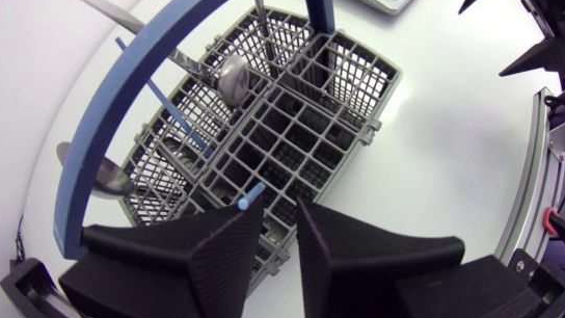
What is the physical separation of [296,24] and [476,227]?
0.311 m

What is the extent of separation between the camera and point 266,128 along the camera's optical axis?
153 mm

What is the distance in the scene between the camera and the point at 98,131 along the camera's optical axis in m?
0.062

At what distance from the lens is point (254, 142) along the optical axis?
0.166 meters

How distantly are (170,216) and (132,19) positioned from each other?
13.4 cm

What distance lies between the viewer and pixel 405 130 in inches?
10.07

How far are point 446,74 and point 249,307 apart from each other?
40.2 centimetres

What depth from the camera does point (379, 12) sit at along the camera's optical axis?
29.9cm

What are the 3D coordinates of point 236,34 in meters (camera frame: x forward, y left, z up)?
(0.187, 0.042, 0.110)

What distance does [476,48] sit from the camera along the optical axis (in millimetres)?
258

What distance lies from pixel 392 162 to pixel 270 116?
0.163 metres

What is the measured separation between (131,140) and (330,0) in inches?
13.58

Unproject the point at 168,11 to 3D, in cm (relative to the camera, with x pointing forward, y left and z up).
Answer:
(6.6, 4.2, 5.2)

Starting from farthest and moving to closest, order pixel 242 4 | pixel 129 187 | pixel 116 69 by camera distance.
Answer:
1. pixel 242 4
2. pixel 129 187
3. pixel 116 69

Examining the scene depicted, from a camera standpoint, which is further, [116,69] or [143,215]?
[143,215]

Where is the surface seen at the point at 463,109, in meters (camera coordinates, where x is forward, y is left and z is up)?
(0.246, -0.246, 0.062)

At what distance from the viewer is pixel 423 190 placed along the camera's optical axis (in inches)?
9.35

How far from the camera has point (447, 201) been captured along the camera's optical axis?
22.9 centimetres

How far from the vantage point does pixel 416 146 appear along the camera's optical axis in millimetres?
249

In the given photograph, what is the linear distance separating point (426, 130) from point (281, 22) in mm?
210

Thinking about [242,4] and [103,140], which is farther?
[242,4]

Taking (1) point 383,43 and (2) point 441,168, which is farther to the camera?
(1) point 383,43

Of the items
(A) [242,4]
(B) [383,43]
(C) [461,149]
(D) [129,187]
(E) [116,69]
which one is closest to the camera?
(E) [116,69]
